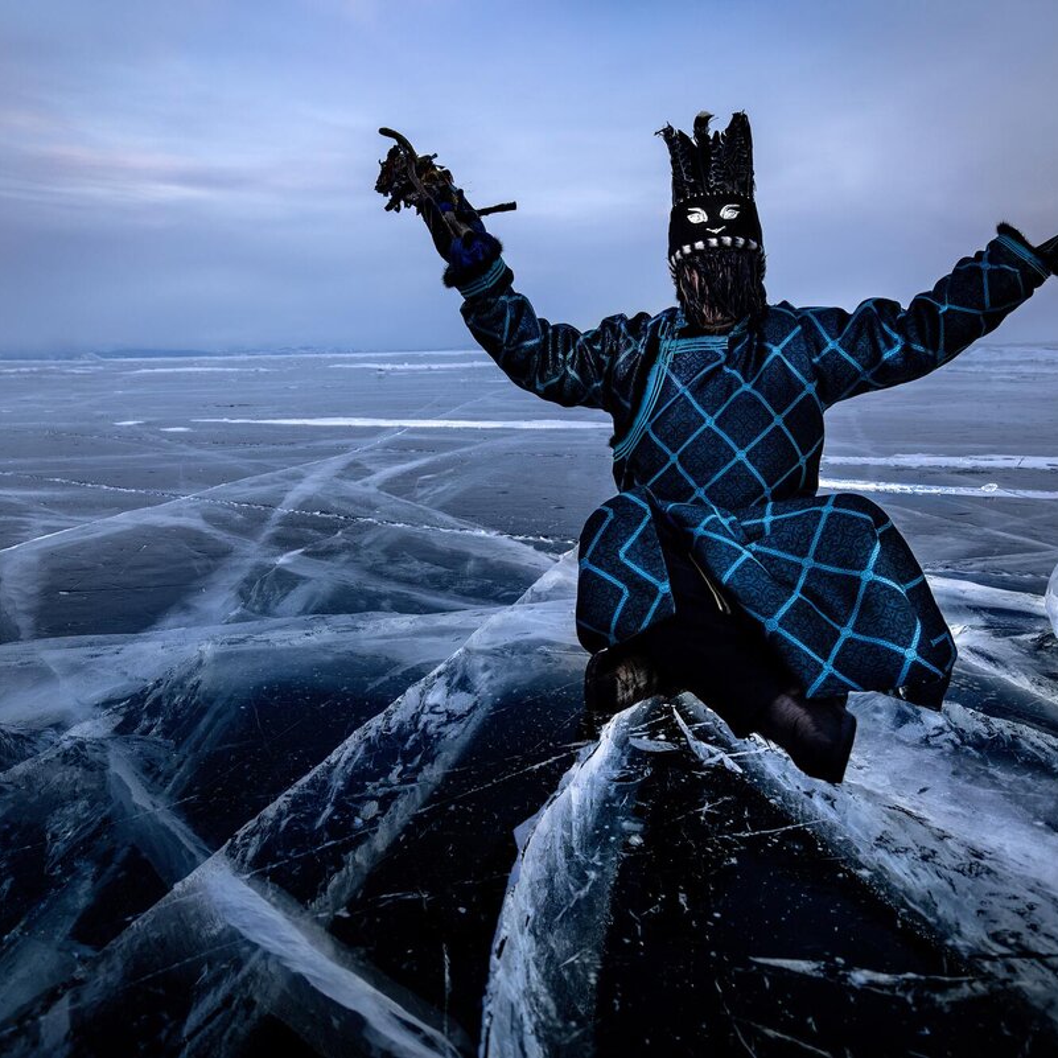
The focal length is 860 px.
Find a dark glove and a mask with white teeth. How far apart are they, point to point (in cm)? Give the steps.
Dark glove: at (1052, 245), depth ≈ 168.6 cm
Mask with white teeth: at (715, 223), depth ≈ 180.5 cm
Difference across the image ≈ 63.6 cm
Depth difference = 180.5 − 168.6 = 11.9 cm
Straight-line distance = √(difference across the image² + depth difference²) = √(63.6² + 11.9²) = 64.7 cm
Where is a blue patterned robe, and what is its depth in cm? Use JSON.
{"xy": [754, 462], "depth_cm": 176.7}
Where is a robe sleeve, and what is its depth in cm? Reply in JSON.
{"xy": [919, 324], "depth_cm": 171.3}
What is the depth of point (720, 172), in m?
1.851
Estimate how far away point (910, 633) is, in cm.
163.7
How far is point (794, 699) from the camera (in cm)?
161.7
